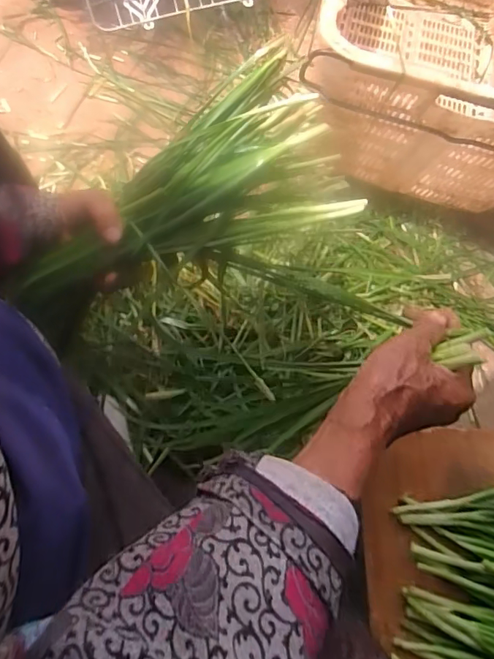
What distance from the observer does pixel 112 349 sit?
705mm

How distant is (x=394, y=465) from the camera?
0.58m

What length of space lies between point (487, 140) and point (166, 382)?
607 millimetres

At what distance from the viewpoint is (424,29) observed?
3.462ft

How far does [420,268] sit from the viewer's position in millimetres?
930

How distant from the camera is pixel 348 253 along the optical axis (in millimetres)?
900

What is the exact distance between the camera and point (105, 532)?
361 mm

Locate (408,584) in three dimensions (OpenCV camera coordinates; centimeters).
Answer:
(15.1, 22.1, 57.0)

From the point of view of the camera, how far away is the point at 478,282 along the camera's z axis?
0.95 meters

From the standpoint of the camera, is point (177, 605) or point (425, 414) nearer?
point (177, 605)

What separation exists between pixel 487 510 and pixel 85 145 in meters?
0.87

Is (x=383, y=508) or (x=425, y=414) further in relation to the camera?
(x=383, y=508)

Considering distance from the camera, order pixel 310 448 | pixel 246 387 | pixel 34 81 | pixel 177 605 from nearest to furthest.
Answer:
pixel 177 605 < pixel 310 448 < pixel 246 387 < pixel 34 81

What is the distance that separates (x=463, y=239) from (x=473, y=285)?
10.1 centimetres

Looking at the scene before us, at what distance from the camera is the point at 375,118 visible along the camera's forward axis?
700 mm

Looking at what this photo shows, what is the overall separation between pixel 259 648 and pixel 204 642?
0.03 m

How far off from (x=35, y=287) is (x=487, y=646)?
20.88 inches

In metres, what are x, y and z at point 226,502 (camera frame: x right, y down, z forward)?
(-0.017, 0.098, 0.351)

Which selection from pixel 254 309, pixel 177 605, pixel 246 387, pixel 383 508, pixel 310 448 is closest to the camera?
pixel 177 605

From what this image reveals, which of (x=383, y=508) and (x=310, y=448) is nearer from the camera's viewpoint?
(x=310, y=448)

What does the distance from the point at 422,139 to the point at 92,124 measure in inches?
26.32

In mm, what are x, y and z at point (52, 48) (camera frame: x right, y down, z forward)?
(-461, -669, 913)

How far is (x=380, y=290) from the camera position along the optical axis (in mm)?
885
